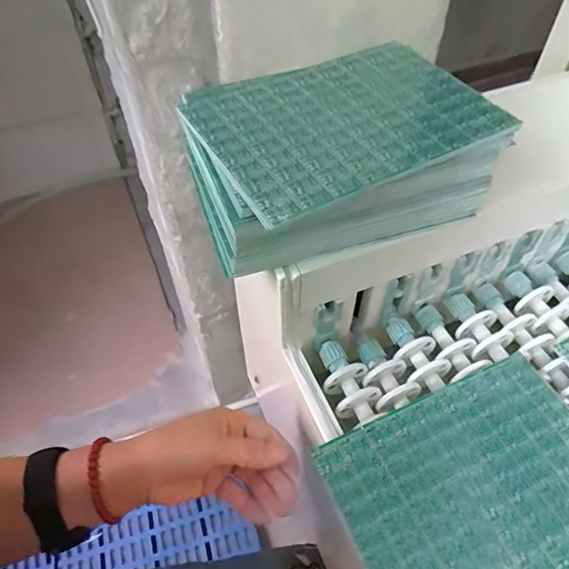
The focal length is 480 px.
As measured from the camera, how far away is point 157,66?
0.591 metres

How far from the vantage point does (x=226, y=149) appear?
31.4cm

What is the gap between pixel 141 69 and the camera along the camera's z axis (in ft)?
1.956

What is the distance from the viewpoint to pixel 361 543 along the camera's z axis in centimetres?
32.2

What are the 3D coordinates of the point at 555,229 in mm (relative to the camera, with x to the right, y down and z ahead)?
(259, -53, 459)

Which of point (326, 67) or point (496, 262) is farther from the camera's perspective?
point (496, 262)

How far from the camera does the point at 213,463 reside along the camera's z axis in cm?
36.3

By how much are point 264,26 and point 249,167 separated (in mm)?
407

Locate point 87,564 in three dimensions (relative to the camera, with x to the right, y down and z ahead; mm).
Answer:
(-237, 337, 578)

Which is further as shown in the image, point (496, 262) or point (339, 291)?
point (496, 262)

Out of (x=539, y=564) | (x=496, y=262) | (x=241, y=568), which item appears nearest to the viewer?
(x=539, y=564)

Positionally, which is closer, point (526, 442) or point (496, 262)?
point (526, 442)

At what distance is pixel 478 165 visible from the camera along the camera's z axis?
1.126 feet

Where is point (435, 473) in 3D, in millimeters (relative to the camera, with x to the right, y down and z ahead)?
(110, 138, 350)

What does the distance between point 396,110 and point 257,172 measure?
11.9cm

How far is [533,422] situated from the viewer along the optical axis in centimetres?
37.4

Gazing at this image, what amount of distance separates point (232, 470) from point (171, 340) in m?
1.265

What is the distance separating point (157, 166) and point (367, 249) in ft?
1.488

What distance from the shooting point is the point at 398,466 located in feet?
1.155

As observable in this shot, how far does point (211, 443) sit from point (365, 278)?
0.177m

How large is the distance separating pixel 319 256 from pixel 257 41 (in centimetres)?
41.3

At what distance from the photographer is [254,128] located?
1.069ft

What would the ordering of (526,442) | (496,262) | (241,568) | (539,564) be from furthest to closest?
1. (241,568)
2. (496,262)
3. (526,442)
4. (539,564)
